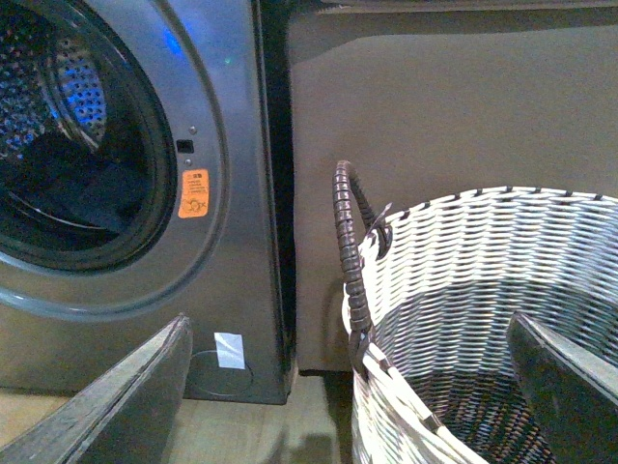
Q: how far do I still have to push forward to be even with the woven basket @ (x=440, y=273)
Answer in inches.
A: 11.7
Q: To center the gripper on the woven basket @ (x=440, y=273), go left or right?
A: right
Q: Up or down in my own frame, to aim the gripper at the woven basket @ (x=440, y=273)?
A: down
